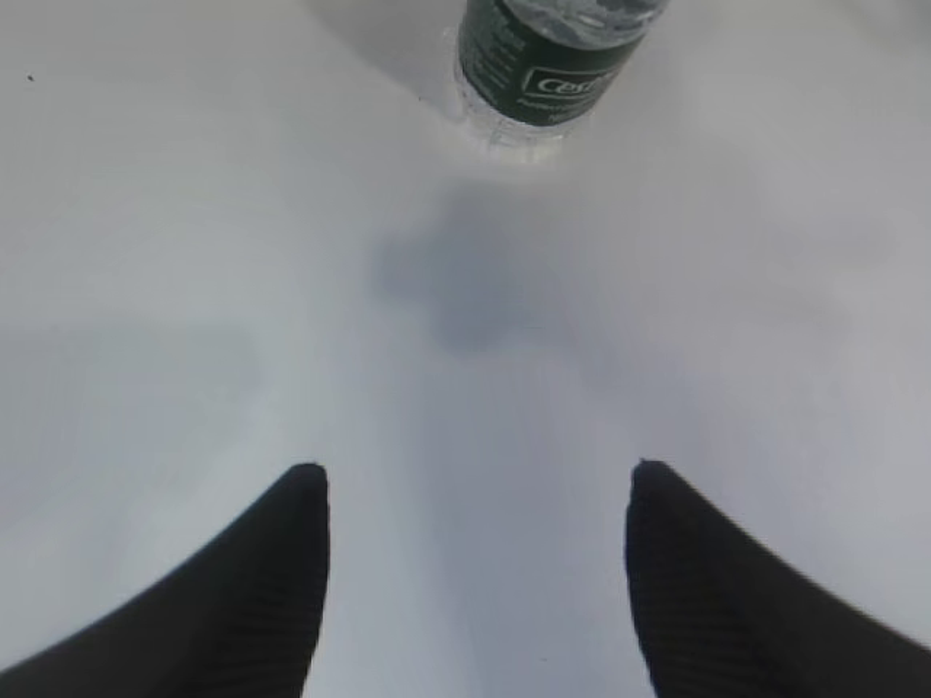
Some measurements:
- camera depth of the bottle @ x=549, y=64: 19.6 cm
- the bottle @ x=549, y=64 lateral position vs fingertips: 2.0 cm to the right
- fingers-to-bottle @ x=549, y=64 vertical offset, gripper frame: 6.9 cm up
